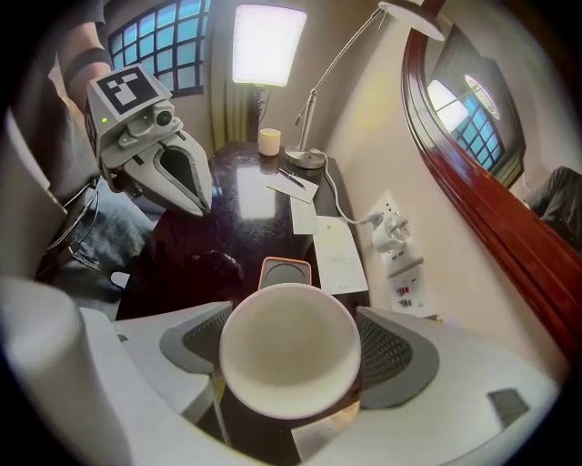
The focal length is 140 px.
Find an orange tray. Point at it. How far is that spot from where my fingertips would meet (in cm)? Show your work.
Where the fingertips would meet: at (284, 299), depth ≈ 10.7 cm
Orange tray: at (285, 271), depth ≈ 25.8 cm
Forward = object depth − fingertip depth = 25.8 − 10.7 = 15.1 cm
Right of the fingertips ≈ -0.7 cm
Down from the fingertips ≈ 1.7 cm
Total distance = √(forward² + right² + down²) = √(15.1² + (-0.7)² + 1.7²) = 15.2 cm
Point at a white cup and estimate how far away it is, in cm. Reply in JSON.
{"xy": [289, 348], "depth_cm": 9.0}
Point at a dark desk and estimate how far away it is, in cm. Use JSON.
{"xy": [209, 228], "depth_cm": 29.5}
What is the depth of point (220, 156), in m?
0.477
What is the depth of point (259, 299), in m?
0.089
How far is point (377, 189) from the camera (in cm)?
32.4
